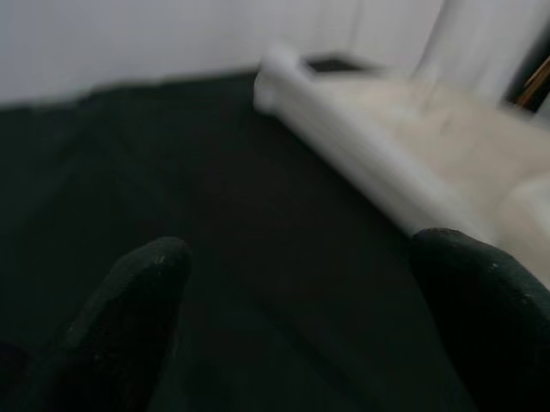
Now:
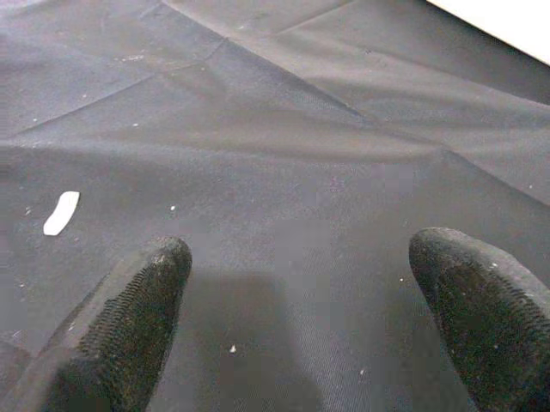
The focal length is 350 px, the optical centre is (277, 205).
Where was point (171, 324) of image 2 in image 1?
on the gripper
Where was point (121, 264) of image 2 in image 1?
on the gripper
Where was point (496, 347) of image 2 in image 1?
on the gripper
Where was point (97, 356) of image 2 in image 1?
on the gripper
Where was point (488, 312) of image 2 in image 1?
on the gripper
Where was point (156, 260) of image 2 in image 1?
on the gripper
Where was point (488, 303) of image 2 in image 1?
on the gripper
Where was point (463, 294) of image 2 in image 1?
on the gripper
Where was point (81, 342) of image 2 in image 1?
on the gripper
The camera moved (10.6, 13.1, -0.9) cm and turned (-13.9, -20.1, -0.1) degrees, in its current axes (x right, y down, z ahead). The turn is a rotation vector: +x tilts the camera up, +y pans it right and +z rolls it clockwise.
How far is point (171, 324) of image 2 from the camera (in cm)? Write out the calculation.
Match in image 1: it moves with the camera, so can't triangulate
Depth by eye ≈ 8.3 cm
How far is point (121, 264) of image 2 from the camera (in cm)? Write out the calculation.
Match in image 1: it moves with the camera, so can't triangulate
Depth by eye ≈ 7.6 cm
